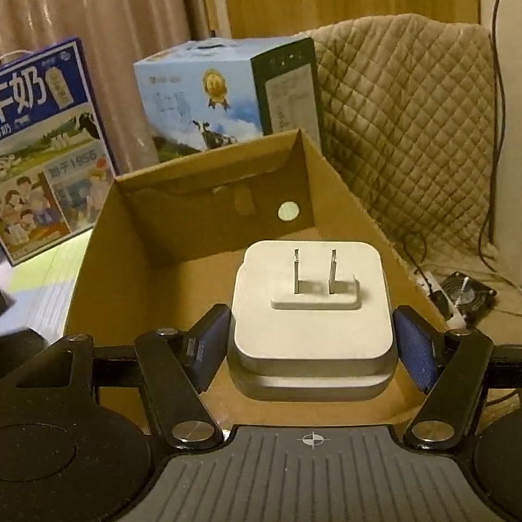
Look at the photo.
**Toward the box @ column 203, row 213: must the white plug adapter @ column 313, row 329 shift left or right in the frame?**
left

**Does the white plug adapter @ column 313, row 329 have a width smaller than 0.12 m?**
yes

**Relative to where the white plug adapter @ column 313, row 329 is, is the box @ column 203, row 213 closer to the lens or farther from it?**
farther

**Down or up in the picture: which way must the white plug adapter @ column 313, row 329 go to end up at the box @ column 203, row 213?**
up

